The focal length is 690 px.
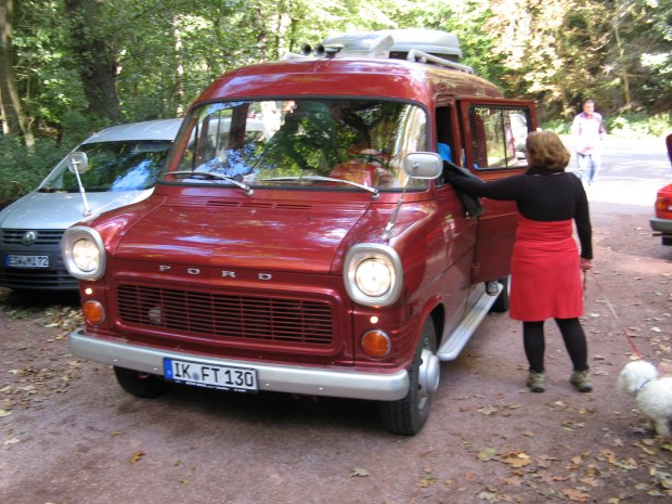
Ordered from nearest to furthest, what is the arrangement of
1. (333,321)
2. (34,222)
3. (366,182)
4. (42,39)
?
(333,321) < (366,182) < (34,222) < (42,39)

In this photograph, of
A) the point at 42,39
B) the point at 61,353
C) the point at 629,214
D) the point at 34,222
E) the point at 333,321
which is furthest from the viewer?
the point at 42,39

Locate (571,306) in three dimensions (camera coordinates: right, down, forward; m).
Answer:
(1.68, 0.39, 4.97)

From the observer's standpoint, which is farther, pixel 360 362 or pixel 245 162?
pixel 245 162

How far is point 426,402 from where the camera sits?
467 cm

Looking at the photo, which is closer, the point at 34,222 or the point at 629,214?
the point at 34,222

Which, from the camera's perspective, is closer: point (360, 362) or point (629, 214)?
point (360, 362)

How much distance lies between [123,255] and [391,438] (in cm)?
208

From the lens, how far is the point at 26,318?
7.34m

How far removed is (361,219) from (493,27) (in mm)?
32899

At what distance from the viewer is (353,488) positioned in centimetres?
393

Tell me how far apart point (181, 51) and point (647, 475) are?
11.5 metres

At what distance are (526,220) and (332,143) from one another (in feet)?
4.92

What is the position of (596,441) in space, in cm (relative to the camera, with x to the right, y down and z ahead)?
(166, 120, 444)

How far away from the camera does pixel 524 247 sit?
16.4 ft

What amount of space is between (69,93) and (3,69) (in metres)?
1.72

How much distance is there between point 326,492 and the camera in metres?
3.89

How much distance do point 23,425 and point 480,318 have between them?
144 inches

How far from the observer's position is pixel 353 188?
15.6ft

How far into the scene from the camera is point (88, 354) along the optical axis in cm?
452

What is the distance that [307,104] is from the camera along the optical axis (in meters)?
5.16

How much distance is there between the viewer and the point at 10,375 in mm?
5762

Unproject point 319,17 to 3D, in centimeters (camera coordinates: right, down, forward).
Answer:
(-50, -696, 2055)
